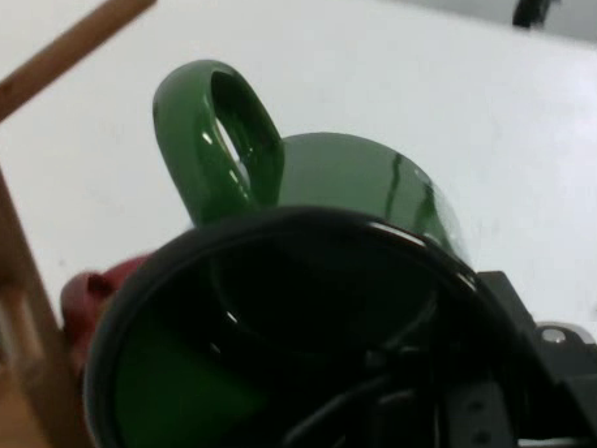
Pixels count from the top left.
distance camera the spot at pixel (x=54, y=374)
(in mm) That's 346 millimetres.
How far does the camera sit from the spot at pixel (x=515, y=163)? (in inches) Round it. Roughly 24 inches.
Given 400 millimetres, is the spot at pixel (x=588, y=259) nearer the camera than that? No.
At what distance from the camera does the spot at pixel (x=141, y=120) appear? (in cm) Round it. Looks like 61 centimetres.
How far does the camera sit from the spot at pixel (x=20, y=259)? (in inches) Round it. I'd estimate 11 inches.
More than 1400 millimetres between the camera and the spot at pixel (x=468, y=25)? No.
